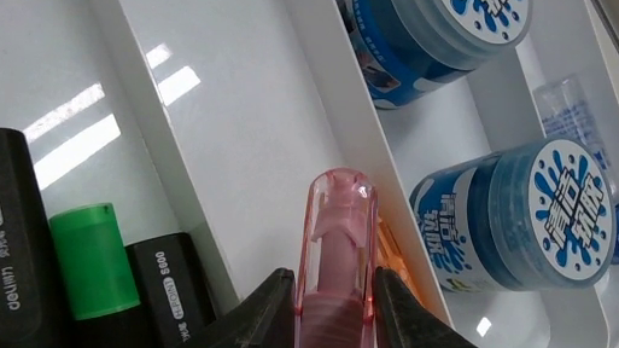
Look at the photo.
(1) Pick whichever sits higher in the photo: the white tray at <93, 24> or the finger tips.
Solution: The white tray at <93, 24>.
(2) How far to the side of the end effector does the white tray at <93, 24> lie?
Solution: Left by 8.6 centimeters.
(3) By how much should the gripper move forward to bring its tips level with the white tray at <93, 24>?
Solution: 7.7 centimeters.
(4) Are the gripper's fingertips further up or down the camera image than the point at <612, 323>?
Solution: Up.
